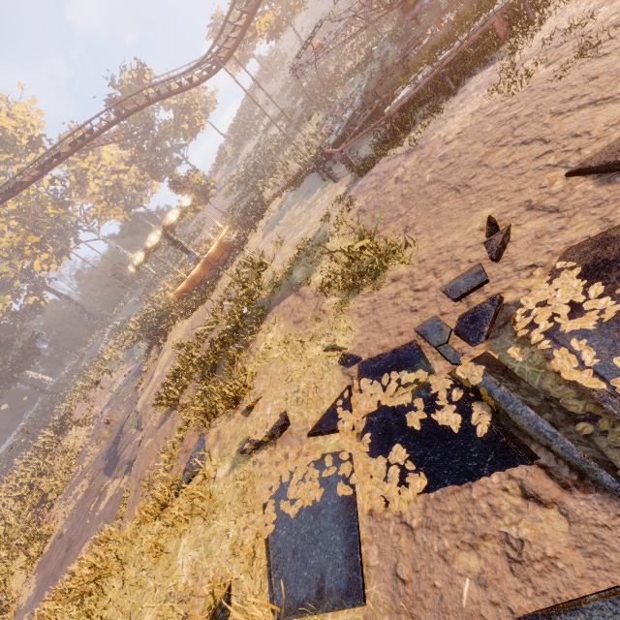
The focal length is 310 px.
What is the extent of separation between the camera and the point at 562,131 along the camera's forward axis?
16.0 ft

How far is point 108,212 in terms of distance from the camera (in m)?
55.1

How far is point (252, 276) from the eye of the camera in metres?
11.7

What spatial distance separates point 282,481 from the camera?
189 inches

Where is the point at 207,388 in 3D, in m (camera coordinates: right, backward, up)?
(-2.94, -8.91, -2.27)

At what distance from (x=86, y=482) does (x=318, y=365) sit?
1684cm

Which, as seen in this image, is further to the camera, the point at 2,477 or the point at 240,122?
the point at 240,122

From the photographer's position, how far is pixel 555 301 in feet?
10.6

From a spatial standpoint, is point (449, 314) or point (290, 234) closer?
point (449, 314)

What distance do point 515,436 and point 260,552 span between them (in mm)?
3560

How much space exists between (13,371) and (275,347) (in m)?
56.7

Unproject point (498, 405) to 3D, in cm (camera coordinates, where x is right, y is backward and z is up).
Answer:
(183, -301, -93)

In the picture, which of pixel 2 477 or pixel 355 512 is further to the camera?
pixel 2 477

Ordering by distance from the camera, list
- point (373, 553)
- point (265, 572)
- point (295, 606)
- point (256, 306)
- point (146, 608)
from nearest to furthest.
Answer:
point (373, 553) < point (295, 606) < point (265, 572) < point (146, 608) < point (256, 306)

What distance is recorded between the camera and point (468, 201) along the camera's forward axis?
5.72m

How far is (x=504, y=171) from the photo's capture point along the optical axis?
17.9ft

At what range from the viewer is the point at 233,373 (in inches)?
333

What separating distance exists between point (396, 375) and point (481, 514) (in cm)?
187

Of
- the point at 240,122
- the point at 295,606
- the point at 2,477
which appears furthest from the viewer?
the point at 240,122

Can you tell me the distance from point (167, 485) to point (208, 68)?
28.3 meters

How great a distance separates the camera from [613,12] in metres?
5.32

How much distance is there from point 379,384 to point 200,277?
73.4 feet

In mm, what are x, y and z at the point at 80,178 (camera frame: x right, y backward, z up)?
(-35360, -47844, 20259)
